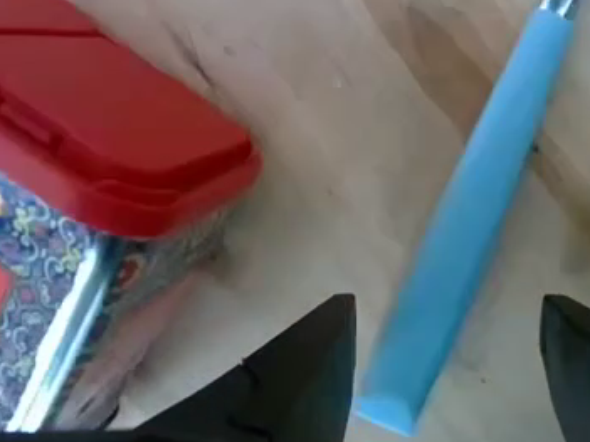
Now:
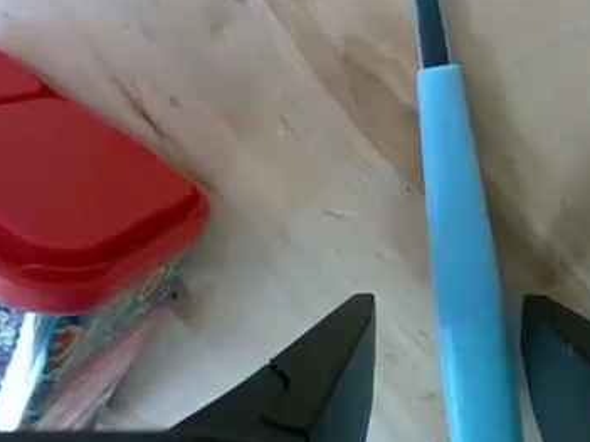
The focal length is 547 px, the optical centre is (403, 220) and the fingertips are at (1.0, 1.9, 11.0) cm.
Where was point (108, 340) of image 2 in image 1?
[160, 285]
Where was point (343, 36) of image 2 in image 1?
out of view
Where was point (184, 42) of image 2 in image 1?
out of view
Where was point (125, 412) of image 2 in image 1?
[150, 380]
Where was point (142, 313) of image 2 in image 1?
[189, 264]
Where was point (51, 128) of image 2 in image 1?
[108, 64]
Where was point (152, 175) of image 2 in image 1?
[206, 119]
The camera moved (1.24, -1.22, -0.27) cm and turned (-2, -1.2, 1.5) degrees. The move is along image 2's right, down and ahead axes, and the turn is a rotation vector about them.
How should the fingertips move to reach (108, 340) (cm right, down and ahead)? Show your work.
In image 1: (160, 285)
Lens distortion: small
With the camera's turn undone = (160, 285) rotated by (2, 1.2, -1.5) degrees = (176, 271)
Parallax in y = 271 − 340 = -69 px
Pixels from centre = 271 − 220 = 51 px
Depth = (focal length × move down − pixels from centre × move ahead) / parallax = (547 × (-1.22) − 51 × (-0.27)) / (-69) = (-667.34 − (-13.77)) / (-69) = -653.57 / (-69) = 9.5 cm
Right of the camera = (x − centre x) × depth / focal length = (108 − 403) × 9.5 / 547 = -5.1 cm
Down from the camera = (y − centre y) × depth / focal length = (340 − 220) × 9.5 / 547 = 2.1 cm
From the fingertips = (right, down, depth) − fingertips = (-5.1, 2.1, 9.5) − (1.0, 1.9, 11.0) = (-6.1, 0.2, -1.5) cm
Would the fingertips close on that exact spot? no
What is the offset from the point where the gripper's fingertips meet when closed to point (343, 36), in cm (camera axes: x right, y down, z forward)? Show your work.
In image 1: out of view, so can't triangulate
Depth ≈ 9.7 cm
Right of the camera = (x − centre x) × depth / focal length = (343 − 403) × 9.7 / 547 = -1.1 cm
Down from the camera = (y − centre y) × depth / focal length = (36 − 220) × 9.7 / 547 = -3.3 cm
From the fingertips = (right, down, depth) − fingertips = (-1.1, -3.3, 9.7) − (1.0, 1.9, 11.0) = (-2.1, -5.2, -1.3) cm
Would the fingertips close on that exact spot? no
